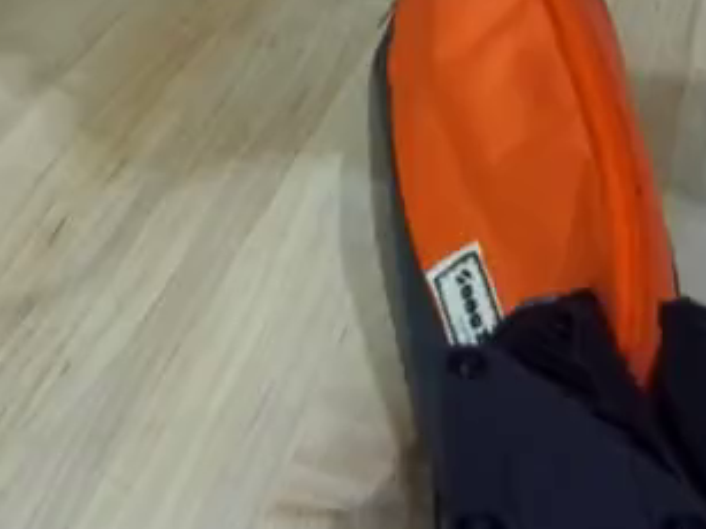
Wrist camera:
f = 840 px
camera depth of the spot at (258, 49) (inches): 13.4
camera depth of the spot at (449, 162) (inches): 9.6
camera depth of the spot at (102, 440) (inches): 9.5
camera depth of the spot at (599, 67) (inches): 8.5
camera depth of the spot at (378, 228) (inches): 11.7
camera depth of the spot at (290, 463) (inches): 9.6
